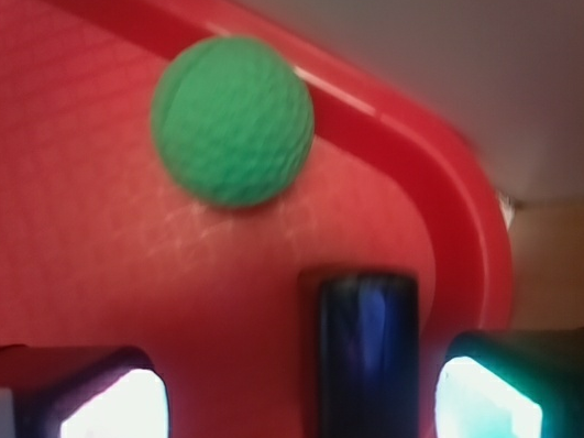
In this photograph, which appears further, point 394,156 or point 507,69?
point 394,156

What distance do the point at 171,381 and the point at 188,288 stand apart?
0.096 feet

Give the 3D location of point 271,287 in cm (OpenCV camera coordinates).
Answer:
(-0.7, 2.2, 11.4)

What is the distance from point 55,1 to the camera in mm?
104

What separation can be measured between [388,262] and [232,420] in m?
0.072

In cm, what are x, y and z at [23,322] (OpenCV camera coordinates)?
(-8.0, 3.1, 10.1)

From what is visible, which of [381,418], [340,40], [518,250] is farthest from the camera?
[518,250]

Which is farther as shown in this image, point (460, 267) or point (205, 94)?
point (460, 267)

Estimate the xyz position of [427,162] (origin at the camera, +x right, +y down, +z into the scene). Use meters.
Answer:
(0.039, -0.017, 0.106)

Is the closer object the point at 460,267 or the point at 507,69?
the point at 507,69

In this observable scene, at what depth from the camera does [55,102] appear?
0.346 ft

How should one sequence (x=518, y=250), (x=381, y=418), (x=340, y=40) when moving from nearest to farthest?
(x=381, y=418) < (x=340, y=40) < (x=518, y=250)

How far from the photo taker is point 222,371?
110 mm

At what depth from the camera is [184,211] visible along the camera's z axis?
110 millimetres

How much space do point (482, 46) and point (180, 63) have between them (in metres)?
0.064

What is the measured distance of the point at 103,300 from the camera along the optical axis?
10.5 centimetres

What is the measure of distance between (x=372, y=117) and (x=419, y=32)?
2.6 cm

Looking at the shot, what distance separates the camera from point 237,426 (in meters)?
0.111

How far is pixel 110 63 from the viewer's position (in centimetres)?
10.8

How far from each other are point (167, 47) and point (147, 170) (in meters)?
0.037

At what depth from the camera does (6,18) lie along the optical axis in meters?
0.103

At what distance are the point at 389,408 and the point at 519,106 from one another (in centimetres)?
7.5

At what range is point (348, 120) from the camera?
10.6cm
